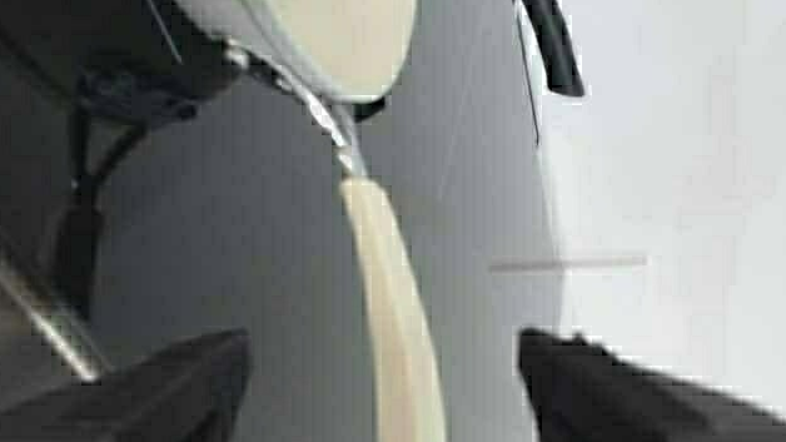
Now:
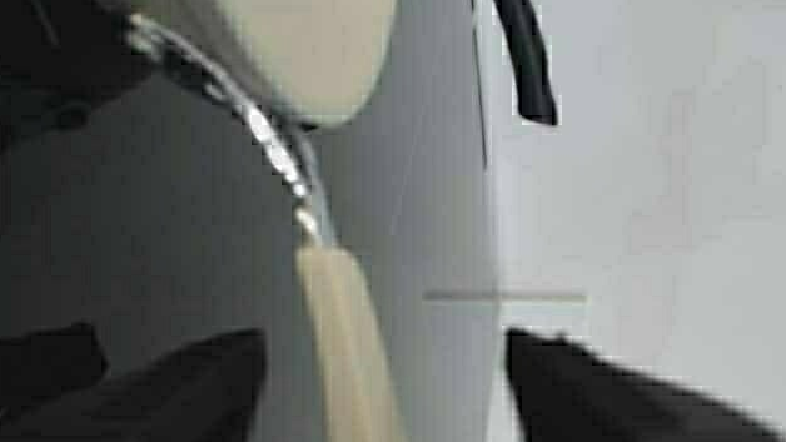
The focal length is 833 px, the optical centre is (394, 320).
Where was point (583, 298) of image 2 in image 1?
[643, 261]
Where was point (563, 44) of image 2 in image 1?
[602, 23]
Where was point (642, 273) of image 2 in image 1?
[697, 233]
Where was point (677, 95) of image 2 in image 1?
[715, 61]
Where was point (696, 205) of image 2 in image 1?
[744, 164]
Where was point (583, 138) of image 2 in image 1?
[629, 109]
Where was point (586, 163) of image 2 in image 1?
[633, 133]
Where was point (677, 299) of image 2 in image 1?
[734, 256]
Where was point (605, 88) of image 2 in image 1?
[645, 60]
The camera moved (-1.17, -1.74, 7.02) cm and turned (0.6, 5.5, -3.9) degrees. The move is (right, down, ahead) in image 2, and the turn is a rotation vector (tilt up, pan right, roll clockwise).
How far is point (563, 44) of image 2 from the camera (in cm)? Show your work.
Same point in image 1: (602, 23)
Lens distortion: small
With the camera's turn undone = (602, 23) rotated by (-0.6, -5.5, 3.9) degrees = (537, 50)
Parallax in x = 537 - 563 = -26 px
Pixels from centre = 537 - 394 = 143 px
Depth = (focal length * move right - pixels from centre * move ahead) / parallax = (833 * (-1.17) - 143 * 7.02) / (-26) = (-974.61 - 1003.86) / (-26) = -1978.47 / (-26) = 76.1 cm
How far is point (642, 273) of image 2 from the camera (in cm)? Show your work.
Same point in image 1: (697, 233)
Lens distortion: small
With the camera's turn undone = (697, 233) rotated by (-0.6, -5.5, 3.9) degrees = (614, 262)
Parallax in x = 614 - 642 = -28 px
Pixels from centre = 614 - 394 = 220 px
Depth = (focal length * move right - pixels from centre * move ahead) / parallax = (833 * (-1.17) - 220 * 7.02) / (-28) = (-974.61 - 1544.4) / (-28) = -2519.01 / (-28) = 90.0 cm
